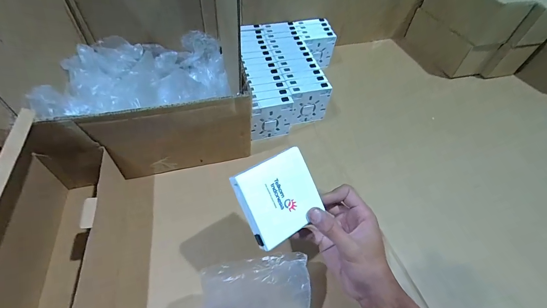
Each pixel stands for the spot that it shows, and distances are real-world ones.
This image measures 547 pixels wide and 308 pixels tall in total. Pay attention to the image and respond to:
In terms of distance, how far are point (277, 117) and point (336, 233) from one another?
0.892 feet

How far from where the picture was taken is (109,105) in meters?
0.413

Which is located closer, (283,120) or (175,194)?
(175,194)

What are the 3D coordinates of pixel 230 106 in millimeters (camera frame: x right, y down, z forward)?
(-63, -70, 400)

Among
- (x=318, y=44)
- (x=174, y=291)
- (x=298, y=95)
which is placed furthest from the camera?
(x=318, y=44)

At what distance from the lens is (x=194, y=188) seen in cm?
47.9

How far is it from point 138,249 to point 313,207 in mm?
263

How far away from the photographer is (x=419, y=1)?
0.736m

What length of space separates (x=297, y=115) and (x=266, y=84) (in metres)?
0.090

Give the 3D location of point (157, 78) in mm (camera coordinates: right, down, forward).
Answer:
(-218, -142, 506)

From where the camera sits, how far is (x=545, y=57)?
69.3 centimetres

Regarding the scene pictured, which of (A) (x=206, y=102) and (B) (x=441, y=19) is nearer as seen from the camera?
(A) (x=206, y=102)

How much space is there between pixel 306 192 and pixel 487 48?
70.8 cm

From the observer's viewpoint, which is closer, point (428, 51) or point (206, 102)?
point (206, 102)

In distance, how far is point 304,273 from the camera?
0.301 metres

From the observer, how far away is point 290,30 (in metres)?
0.639

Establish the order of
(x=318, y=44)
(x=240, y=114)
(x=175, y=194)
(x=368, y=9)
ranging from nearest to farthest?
(x=240, y=114) < (x=175, y=194) < (x=318, y=44) < (x=368, y=9)

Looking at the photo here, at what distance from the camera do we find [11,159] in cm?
26.8

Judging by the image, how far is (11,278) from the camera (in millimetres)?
336

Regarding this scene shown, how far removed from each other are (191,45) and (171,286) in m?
0.496

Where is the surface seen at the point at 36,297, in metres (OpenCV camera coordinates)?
(-0.310, 0.188, 0.351)

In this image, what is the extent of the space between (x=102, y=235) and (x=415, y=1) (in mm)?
905

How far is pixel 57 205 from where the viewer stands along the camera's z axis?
16.08 inches
